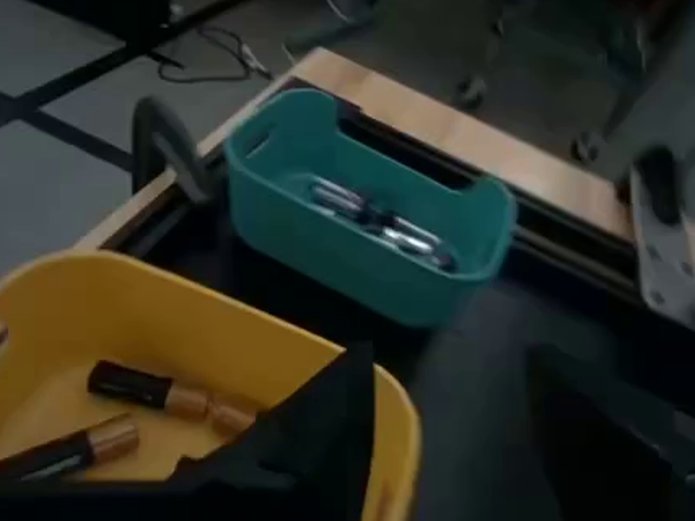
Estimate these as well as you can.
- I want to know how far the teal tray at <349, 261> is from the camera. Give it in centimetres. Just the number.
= 27.2
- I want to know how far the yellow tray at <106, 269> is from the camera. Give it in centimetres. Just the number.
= 21.1
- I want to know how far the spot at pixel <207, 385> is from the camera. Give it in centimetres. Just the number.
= 23.6
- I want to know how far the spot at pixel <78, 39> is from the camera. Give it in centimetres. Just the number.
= 192.5
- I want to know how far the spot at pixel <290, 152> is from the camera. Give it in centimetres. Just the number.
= 34.2
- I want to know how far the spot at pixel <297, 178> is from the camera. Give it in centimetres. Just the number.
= 35.1
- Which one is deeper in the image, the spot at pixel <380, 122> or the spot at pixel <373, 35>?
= spot at pixel <373, 35>
